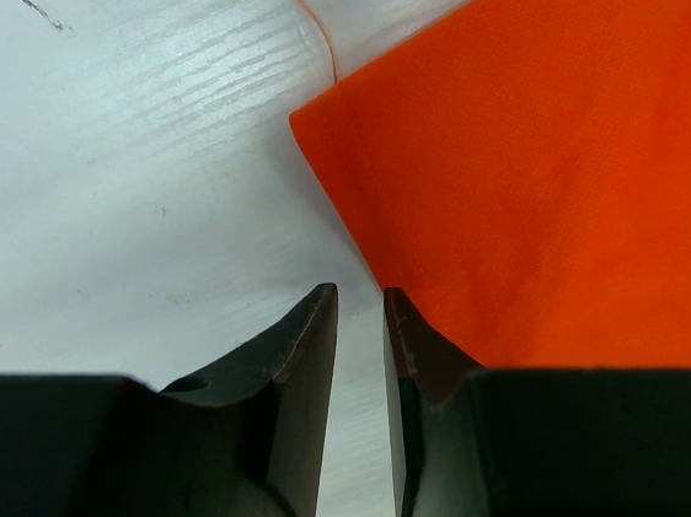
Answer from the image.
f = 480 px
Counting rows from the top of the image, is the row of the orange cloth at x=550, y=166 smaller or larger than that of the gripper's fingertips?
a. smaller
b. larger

a. smaller

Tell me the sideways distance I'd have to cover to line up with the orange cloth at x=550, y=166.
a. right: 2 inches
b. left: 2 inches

a. right: 2 inches

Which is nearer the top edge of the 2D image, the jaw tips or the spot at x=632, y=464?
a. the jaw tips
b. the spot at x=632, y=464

a. the jaw tips

